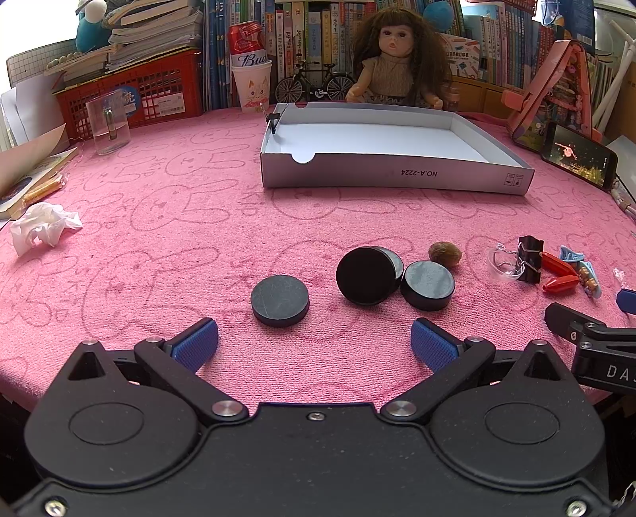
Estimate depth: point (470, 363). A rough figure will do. 7 centimeters
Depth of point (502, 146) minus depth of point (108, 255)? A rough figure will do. 12 centimeters
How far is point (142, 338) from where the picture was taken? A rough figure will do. 15 centimeters
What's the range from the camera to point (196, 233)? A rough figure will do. 22 centimeters
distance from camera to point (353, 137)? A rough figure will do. 39 centimeters
